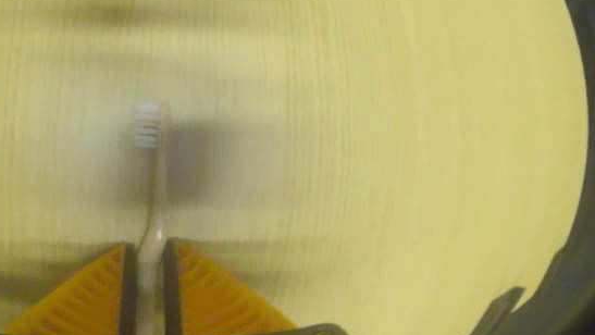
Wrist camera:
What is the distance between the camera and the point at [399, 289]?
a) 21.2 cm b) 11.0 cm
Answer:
a
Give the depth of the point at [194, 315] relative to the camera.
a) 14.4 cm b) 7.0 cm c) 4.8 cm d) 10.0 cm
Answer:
d
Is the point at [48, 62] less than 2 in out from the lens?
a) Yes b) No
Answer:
b
